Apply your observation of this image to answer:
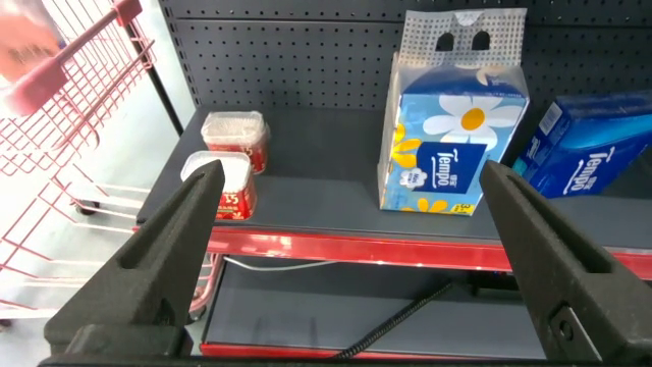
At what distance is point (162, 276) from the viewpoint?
78 millimetres

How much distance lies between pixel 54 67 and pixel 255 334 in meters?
0.645

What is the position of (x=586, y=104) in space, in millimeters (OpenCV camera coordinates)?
(328, -99, 420)

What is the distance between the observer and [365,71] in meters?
0.620

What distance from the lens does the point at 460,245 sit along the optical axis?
46.5 cm

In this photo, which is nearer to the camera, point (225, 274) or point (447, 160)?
point (447, 160)

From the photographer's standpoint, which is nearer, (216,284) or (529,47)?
(529,47)

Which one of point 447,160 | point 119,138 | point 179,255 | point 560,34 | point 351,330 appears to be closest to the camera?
point 179,255

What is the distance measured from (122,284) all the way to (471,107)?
0.361 meters

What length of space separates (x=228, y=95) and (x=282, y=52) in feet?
0.508

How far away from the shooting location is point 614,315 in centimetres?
6.5

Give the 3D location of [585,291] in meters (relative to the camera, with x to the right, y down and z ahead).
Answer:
(0.056, 0.023, 0.072)

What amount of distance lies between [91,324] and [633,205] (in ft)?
2.251

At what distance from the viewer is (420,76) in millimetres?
361

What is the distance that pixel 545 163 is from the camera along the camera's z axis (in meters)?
0.455

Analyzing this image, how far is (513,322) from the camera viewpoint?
79.5 centimetres

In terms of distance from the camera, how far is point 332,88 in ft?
2.145

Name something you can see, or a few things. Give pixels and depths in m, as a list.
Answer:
- blue box [590,143]: 0.429 m
